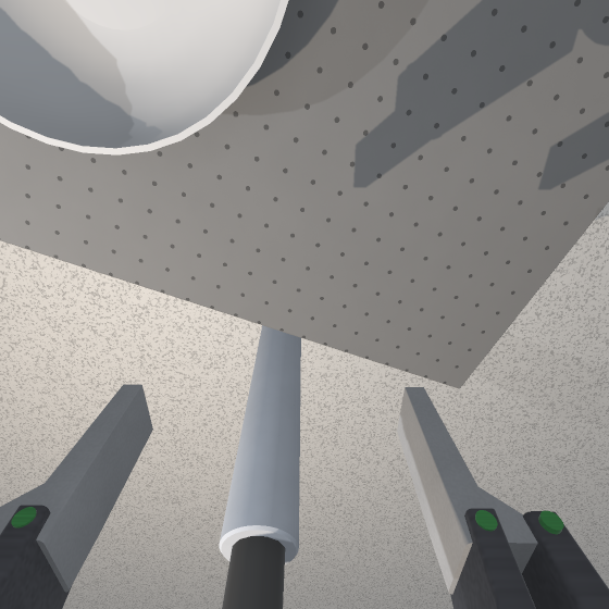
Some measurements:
Question: Report the depth value at point 278,323. Report lengths in centimetres. Answer in a sentence.
Answer: Point 278,323 sits about 26.8 cm away.

Question: How do point 108,61 and point 546,164 compare, which is closer to the camera? Answer in a sentence.
Answer: Point 108,61 is closest.

Question: From where this photo was taken, how far away is point 440,238 (centimetres)? Tell me briefly.
Answer: Roughly 23.5 cm.

Question: What's the z-distance of point 141,219 from the camera (centimetres)? Tell me briefly.
Answer: Depth: 22.9 cm.

Question: How far away does point 392,387 sit from the point where this was shot (centimetres)? Tell me briefly.
Answer: 139.0 cm or so.

